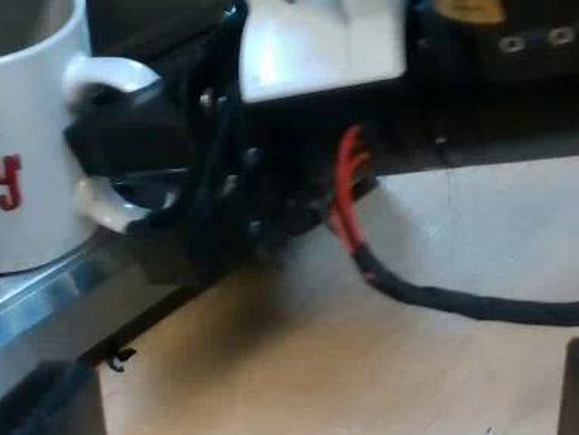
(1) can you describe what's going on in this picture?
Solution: a black robotic gripper or arm reaches in from the right and is at the handle of a white mug with a red marking. red and orange wires run from it into a black sleeve, and a light wood-toned surface is below. the mug seems to sit on a grey, metallic-looking edge at the left, and the shot is a bit blurry.
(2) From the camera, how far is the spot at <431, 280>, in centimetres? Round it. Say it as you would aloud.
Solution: forty-four centimetres
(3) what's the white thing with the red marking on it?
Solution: a white mug
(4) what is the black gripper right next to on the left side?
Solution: it's right up against the handle of a white mug.
